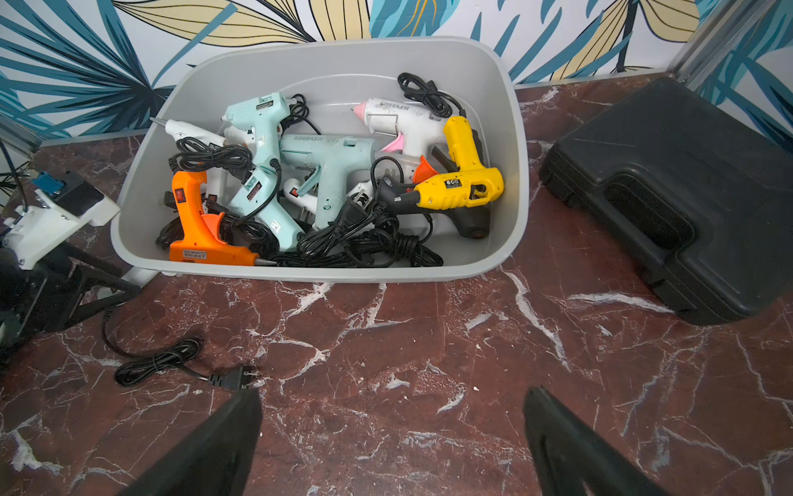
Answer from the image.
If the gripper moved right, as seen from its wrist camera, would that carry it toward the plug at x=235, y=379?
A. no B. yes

A

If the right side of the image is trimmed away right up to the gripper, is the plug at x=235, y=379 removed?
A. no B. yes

A

